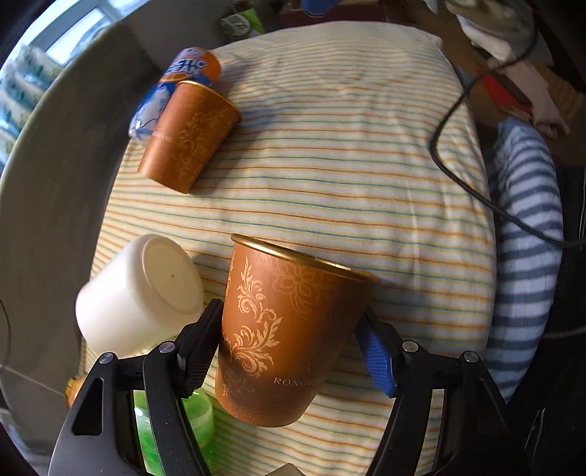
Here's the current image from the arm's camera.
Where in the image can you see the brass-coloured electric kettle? I can't spot any brass-coloured electric kettle.
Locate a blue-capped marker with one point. I'd need a view that shows the blue-capped marker, and this one doesn't.
Find the striped mattress and give the pixel. (348, 146)
How far from the camera would you say the surface at (399, 272) is (millimetres)? Answer in a sentence. The estimated depth of the surface at (399, 272) from the camera is 120 mm.
Find the white jar and give the pixel. (139, 293)
